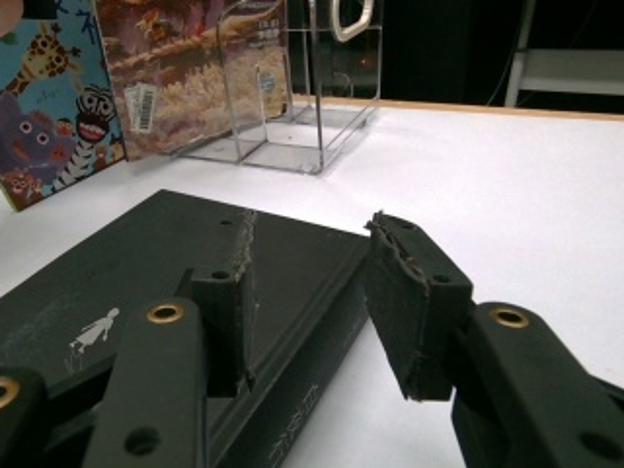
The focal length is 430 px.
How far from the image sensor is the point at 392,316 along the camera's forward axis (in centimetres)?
9.2

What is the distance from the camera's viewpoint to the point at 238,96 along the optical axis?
39.8 centimetres

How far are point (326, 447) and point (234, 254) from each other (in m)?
0.11

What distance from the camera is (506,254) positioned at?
0.25 m

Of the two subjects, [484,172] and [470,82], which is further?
[470,82]

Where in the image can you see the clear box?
(295, 88)

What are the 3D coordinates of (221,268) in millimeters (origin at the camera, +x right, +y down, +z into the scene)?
(-17, 6, 79)

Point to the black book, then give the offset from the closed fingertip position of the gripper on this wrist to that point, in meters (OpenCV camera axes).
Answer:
[108, 293], offset (-0.095, 0.021, 0.078)

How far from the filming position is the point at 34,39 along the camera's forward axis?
12.66 inches

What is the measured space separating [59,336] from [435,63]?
167.9cm

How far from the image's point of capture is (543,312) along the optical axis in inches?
8.41

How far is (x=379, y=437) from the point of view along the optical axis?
16.5 centimetres

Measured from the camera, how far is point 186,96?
1.232 ft

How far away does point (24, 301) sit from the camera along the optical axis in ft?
0.62

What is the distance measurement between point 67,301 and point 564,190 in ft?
1.03

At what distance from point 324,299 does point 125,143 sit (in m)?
0.25

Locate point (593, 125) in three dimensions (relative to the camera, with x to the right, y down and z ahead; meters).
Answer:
(0.243, -0.094, 0.387)

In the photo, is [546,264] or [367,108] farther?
[367,108]
